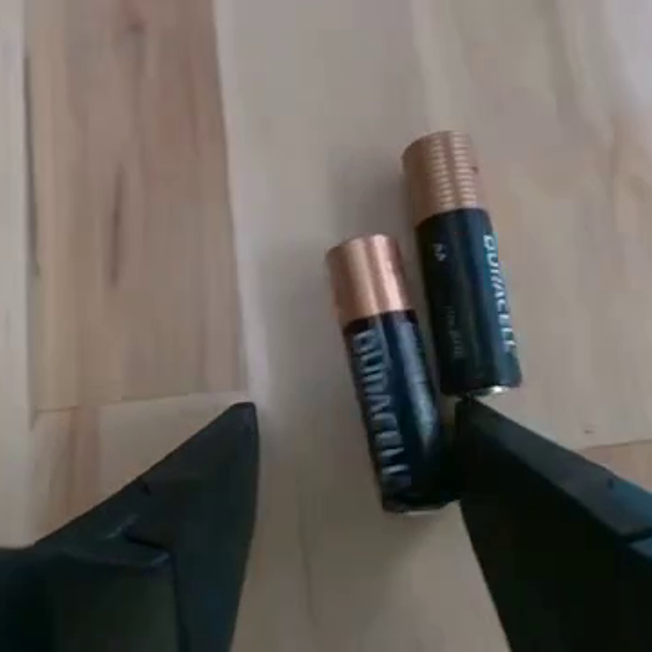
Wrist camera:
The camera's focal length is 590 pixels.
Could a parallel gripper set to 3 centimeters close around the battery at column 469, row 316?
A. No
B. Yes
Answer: B
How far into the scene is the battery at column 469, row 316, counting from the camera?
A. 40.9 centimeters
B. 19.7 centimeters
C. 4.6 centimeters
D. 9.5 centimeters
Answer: D
